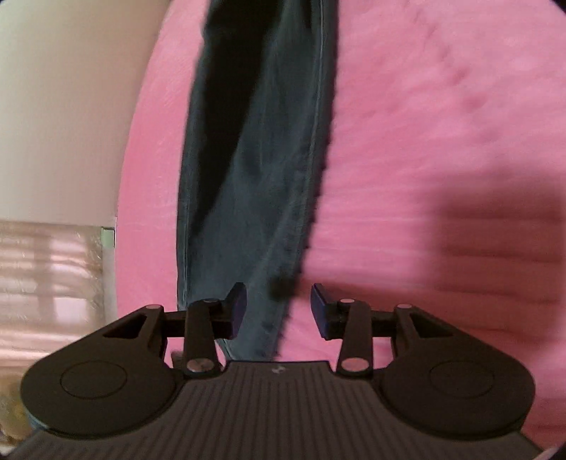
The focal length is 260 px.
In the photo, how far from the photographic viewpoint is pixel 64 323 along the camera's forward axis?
1.230m

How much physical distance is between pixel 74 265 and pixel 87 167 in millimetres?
821

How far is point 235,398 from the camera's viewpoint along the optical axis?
0.167 feet

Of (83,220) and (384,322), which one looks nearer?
(384,322)

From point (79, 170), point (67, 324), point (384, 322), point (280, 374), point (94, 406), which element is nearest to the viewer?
point (94, 406)

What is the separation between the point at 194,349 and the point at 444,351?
0.072 metres

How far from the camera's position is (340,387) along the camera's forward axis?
55mm

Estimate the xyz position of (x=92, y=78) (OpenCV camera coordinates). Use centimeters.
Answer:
(-72.9, -58.0, 72.5)

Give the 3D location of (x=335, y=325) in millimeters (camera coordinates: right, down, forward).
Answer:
(21, 38, 100)

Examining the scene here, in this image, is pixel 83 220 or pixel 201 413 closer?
pixel 201 413

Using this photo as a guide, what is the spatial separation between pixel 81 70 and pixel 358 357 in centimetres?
119.6

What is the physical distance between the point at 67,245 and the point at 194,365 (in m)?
1.639

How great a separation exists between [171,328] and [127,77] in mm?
1130

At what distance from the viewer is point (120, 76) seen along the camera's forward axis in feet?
2.630

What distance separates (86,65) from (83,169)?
433mm

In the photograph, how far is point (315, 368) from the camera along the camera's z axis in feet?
0.204

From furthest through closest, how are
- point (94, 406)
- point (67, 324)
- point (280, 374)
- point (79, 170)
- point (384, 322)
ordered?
point (67, 324)
point (79, 170)
point (384, 322)
point (280, 374)
point (94, 406)

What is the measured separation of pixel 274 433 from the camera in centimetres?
4.2

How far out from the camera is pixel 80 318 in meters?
1.301

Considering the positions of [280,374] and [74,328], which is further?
[74,328]

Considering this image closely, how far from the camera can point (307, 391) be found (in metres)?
0.054

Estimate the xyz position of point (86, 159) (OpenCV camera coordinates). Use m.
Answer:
(-0.702, -0.249, 0.759)

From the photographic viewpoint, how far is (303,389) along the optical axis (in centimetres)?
5.5
